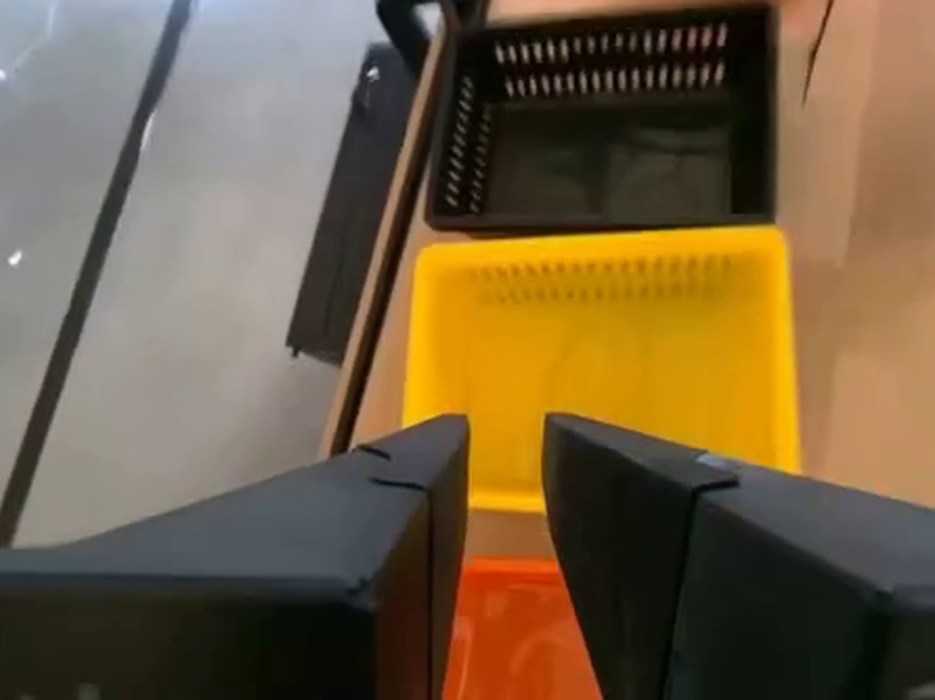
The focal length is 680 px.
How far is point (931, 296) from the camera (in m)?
0.345
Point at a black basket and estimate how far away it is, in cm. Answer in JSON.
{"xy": [611, 110], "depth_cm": 38.7}
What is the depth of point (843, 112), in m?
0.385
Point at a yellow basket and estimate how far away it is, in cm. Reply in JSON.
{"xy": [619, 330], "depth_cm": 33.7}
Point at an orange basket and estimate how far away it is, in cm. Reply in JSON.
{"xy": [516, 644], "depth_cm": 32.1}
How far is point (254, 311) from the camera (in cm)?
146.4
